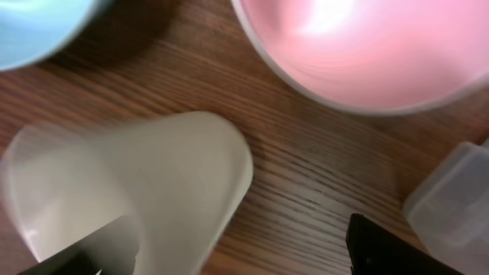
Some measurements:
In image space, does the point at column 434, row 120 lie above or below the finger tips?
above
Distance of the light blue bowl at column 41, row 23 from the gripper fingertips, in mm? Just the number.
125
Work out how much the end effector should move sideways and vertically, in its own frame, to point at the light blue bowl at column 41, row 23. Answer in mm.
left by 91 and up by 70
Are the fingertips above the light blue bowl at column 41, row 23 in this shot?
no
